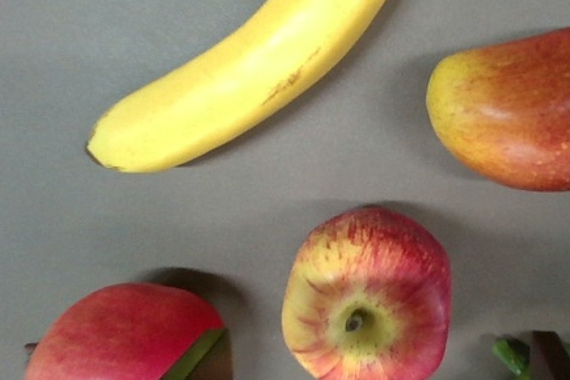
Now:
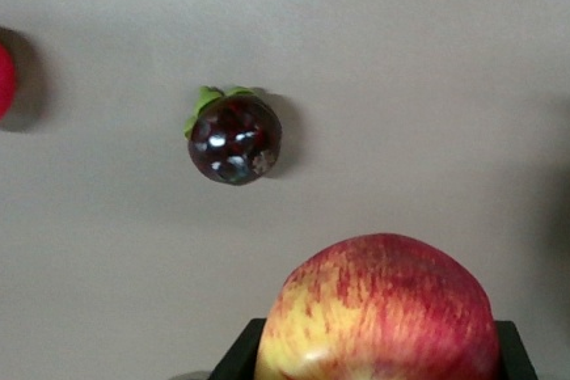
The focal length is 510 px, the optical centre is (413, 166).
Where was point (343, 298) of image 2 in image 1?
moved
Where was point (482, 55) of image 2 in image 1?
out of view
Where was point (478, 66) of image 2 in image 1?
out of view
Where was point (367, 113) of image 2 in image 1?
out of view
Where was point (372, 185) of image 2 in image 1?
out of view
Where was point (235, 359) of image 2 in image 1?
on the gripper
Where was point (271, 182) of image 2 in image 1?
out of view
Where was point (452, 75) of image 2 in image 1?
out of view
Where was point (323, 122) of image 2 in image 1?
out of view
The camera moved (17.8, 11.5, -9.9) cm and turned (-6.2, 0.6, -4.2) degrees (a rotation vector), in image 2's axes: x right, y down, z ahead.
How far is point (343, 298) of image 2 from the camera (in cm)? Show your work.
Same point in image 1: it moved, so can't triangulate
Estimated depth ≈ 12.7 cm
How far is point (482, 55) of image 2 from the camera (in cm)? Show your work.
Same point in image 1: out of view, so can't triangulate
Estimated depth ≈ 34.3 cm
